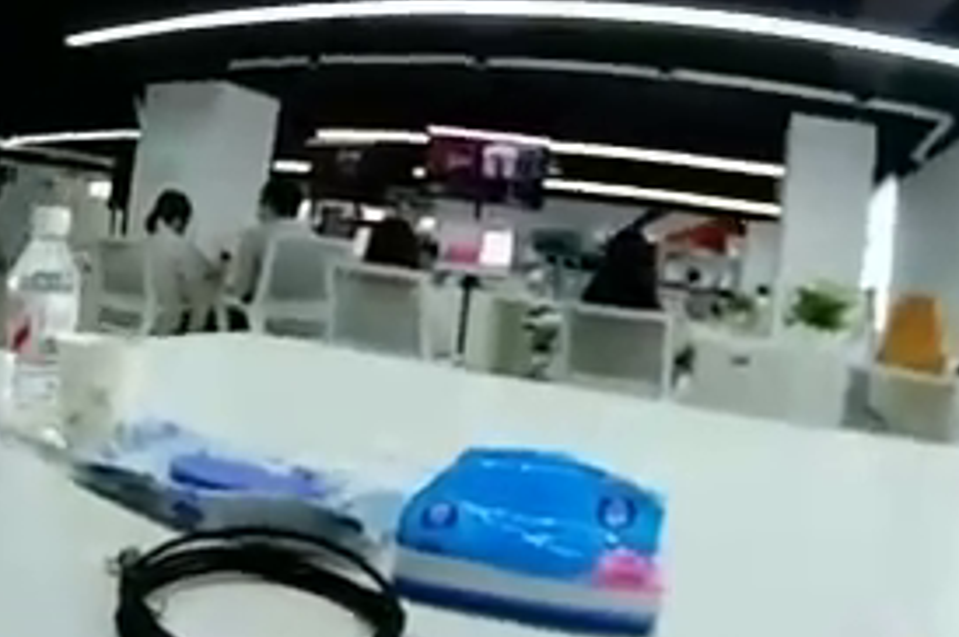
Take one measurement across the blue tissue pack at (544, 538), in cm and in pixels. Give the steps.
True span ≈ 12.7 cm
Edge pixels: (403, 510), (657, 561)
Span in pixels = √((657 − 403)² + (561 − 510)²) = 259 px
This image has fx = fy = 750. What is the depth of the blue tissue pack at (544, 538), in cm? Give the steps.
Depth = focal length × true span ÷ span in pixels = 750 × 12.7 ÷ 259 = 36.8 cm
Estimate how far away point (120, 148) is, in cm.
498.9
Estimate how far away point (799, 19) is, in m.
3.814
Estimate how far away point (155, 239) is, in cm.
353.4
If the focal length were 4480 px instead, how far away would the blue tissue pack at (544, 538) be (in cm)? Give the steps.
Depth = focal length × true span ÷ span in pixels = 4480 × 12.7 ÷ 259 = 219.7 cm
